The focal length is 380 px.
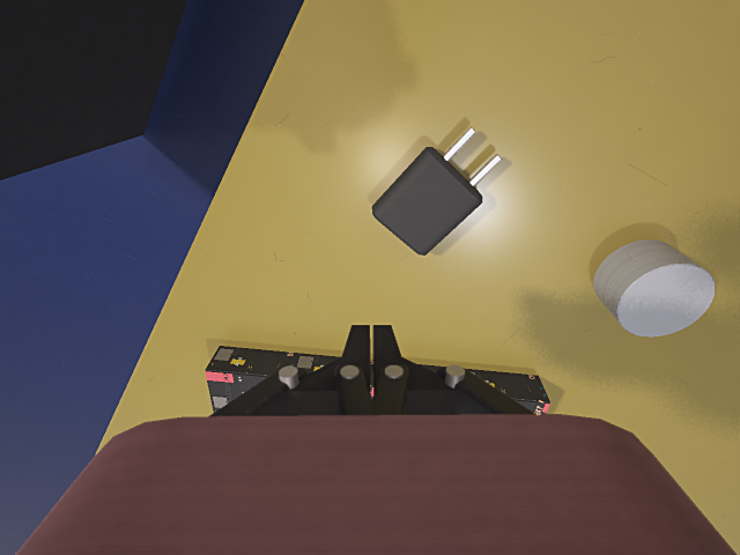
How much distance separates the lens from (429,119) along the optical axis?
0.186 metres

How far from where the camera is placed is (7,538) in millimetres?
1863

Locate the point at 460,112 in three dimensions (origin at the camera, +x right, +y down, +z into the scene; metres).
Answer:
(0.044, -0.080, 0.184)

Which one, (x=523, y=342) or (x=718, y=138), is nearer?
(x=718, y=138)

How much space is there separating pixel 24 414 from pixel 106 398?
1.185ft

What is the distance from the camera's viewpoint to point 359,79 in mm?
179

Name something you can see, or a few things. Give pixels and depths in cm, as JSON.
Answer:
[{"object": "cylinder", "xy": [653, 288], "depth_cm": 19.4}, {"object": "plug", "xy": [430, 198], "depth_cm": 19.0}]

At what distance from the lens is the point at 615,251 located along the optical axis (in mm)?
215

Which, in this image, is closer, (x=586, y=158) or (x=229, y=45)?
(x=586, y=158)

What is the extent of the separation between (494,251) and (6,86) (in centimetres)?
60.5

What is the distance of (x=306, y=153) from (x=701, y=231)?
8.63 inches

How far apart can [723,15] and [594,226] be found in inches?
3.90

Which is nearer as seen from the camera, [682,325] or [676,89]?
[676,89]

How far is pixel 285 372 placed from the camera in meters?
0.092

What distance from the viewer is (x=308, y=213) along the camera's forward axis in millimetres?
215

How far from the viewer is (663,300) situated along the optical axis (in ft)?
0.647

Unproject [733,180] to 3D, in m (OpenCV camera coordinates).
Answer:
(0.186, -0.049, 0.193)

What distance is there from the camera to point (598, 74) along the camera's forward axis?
173 millimetres
